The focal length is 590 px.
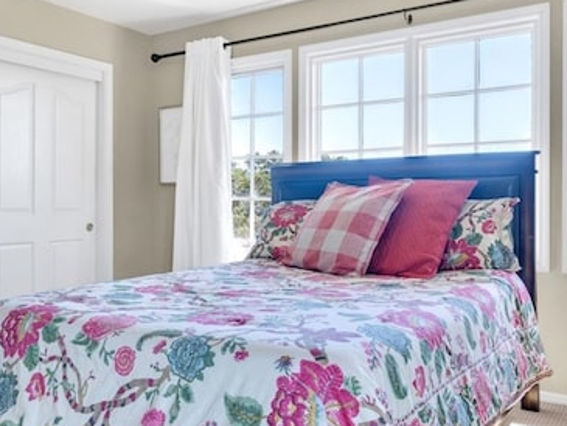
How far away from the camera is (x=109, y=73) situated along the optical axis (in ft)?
13.9

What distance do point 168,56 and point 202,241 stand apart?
4.89 ft

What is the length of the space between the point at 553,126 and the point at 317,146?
4.65 feet

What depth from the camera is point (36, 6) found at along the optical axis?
3735 millimetres

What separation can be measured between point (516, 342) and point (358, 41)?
6.76ft

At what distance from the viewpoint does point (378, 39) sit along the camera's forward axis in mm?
3493

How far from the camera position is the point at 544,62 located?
3.00 metres

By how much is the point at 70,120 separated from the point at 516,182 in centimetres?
290

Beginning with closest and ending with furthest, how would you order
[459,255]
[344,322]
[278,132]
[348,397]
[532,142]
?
[348,397]
[344,322]
[459,255]
[532,142]
[278,132]

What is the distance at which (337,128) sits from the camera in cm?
376

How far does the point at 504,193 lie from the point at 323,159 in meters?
1.26

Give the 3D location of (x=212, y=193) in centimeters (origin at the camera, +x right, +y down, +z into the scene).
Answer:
(-49, -13, 398)

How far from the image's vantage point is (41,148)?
151 inches

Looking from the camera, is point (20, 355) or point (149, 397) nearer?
point (149, 397)

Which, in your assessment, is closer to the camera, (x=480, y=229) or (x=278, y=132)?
(x=480, y=229)

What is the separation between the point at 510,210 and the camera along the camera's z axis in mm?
2669

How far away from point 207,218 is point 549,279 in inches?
83.8

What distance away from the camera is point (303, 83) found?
3.80 metres

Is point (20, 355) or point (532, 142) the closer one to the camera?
point (20, 355)

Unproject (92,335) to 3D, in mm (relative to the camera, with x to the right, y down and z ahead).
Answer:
(-519, 330, 1592)

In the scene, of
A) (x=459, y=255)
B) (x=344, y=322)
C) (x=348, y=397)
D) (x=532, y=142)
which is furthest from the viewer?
(x=532, y=142)

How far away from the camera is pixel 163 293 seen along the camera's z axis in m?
2.07

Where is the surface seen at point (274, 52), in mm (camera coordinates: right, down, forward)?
(-63, -1084, 3918)
